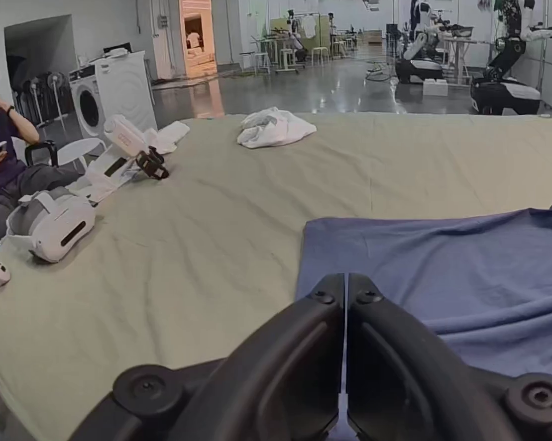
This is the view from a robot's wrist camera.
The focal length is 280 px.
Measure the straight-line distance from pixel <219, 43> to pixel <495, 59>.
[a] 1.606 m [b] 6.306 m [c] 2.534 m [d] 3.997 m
b
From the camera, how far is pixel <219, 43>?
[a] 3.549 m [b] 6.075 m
b
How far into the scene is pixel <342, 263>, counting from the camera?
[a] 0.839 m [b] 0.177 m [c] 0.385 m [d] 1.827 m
c
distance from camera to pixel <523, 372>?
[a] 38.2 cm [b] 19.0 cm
b
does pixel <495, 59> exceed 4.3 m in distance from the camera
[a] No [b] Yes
a
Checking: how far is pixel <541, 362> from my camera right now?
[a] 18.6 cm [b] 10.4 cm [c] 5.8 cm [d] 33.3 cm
a
